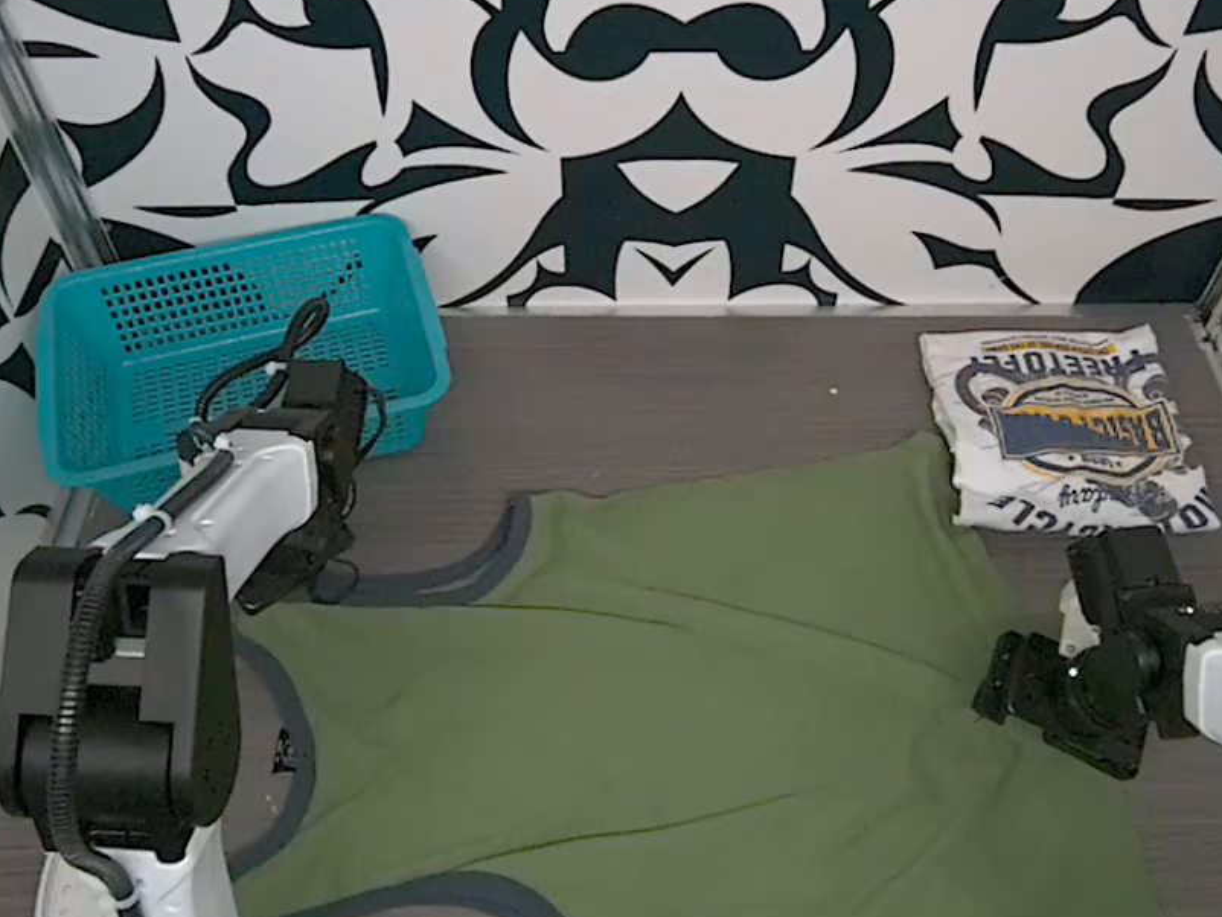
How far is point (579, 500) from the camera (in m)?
1.06
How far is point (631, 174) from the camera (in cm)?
115.9
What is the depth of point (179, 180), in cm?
115.0
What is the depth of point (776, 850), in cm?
85.9
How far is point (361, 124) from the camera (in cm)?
110.1
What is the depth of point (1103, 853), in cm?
86.3
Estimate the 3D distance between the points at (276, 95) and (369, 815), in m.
0.65
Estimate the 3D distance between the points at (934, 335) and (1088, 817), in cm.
49.2
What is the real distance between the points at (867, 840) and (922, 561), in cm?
26.6
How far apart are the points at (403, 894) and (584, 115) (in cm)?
70.0
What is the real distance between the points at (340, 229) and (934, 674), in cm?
70.9
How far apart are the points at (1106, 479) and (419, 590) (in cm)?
63.3
